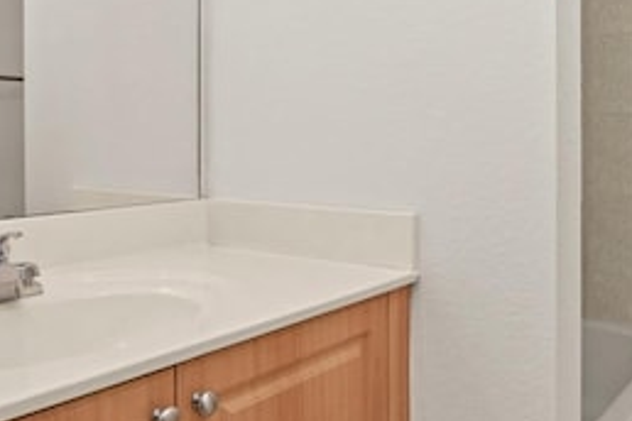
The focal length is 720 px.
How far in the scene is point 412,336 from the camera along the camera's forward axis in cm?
132

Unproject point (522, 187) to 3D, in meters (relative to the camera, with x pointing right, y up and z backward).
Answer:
(0.34, 0.04, -1.17)

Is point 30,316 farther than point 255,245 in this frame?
No

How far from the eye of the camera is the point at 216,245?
1586mm

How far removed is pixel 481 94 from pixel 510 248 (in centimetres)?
26

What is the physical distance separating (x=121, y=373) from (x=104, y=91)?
84 centimetres

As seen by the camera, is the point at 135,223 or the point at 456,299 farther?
the point at 135,223

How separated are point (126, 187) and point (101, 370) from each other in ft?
2.55

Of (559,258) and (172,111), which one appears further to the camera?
(172,111)

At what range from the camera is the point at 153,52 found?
1543mm

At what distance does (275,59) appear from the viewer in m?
1.47

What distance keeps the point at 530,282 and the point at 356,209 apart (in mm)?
353

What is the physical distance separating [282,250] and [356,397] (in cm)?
39

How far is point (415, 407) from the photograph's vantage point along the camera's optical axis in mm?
1320

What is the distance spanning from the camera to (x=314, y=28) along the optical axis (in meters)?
1.40

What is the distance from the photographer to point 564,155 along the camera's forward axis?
1162mm

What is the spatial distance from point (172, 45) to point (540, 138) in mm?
833

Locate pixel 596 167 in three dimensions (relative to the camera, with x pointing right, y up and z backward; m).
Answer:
(1.02, 0.16, -2.54)

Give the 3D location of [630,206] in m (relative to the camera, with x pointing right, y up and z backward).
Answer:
(1.11, 0.02, -2.48)

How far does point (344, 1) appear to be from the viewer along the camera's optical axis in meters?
1.35

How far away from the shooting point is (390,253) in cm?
130
